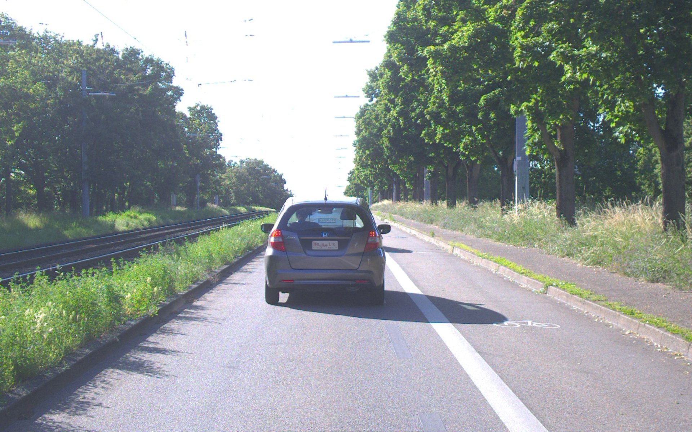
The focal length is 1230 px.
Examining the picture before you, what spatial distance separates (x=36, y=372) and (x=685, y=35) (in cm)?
1500

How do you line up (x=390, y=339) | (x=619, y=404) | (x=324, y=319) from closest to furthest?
(x=619, y=404) < (x=390, y=339) < (x=324, y=319)

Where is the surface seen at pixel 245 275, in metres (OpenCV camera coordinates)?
(-1.85, 1.19, 23.29)

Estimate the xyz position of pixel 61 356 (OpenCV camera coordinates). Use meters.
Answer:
(-2.26, 1.15, 9.91)

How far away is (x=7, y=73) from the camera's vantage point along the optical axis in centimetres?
5953

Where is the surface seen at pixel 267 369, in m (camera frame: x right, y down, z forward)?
(-0.67, 1.39, 10.88)

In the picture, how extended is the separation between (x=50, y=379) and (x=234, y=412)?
1.57 meters

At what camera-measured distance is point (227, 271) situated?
73.9 ft

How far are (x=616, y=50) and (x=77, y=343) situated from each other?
603 inches

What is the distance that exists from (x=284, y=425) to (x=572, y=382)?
309 centimetres

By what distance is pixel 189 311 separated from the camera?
15.8m

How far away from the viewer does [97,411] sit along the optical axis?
28.6 feet

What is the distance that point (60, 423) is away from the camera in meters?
8.23

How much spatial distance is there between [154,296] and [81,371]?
161 inches

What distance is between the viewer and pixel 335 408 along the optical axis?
895 cm

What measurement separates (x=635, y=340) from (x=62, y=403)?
6838mm

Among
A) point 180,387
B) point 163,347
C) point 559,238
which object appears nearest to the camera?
point 180,387

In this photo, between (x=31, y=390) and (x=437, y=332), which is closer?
(x=31, y=390)

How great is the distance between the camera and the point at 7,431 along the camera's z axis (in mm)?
7769

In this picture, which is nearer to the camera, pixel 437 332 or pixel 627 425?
pixel 627 425

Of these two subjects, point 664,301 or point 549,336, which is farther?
point 664,301

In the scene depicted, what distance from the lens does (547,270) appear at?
77.5ft

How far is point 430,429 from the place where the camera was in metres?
8.15
